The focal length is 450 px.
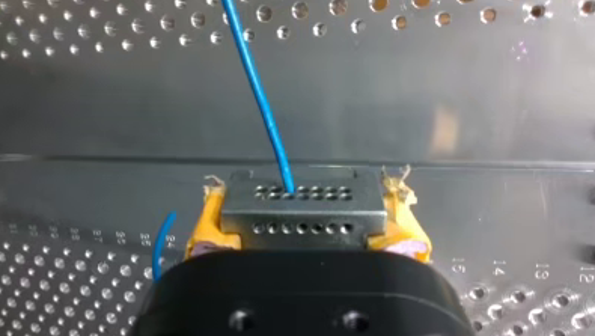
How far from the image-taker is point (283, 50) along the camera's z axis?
0.24 m

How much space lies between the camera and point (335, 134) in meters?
0.24

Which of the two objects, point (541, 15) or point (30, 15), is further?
point (30, 15)

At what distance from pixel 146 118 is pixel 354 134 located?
13.1cm

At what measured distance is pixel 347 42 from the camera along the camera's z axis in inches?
9.09

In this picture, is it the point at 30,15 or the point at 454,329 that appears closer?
the point at 454,329

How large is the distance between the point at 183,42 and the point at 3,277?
0.834 ft

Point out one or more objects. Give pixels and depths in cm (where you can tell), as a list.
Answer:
- blue cable [258,88]
- metal connector [303,210]: 11.7 cm

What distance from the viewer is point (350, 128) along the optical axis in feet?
0.79

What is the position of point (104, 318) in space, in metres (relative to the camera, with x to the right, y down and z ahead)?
(-0.143, 0.112, 0.336)

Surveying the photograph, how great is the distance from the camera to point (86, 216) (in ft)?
1.04

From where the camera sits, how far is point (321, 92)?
0.792 feet

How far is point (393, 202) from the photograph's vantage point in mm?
129

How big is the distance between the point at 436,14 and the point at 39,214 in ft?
0.98

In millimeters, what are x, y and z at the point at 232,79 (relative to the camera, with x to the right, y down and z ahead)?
(-37, -50, 256)

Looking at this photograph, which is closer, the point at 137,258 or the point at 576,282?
the point at 576,282

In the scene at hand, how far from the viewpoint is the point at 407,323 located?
0.239 feet

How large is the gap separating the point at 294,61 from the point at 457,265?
0.14 metres
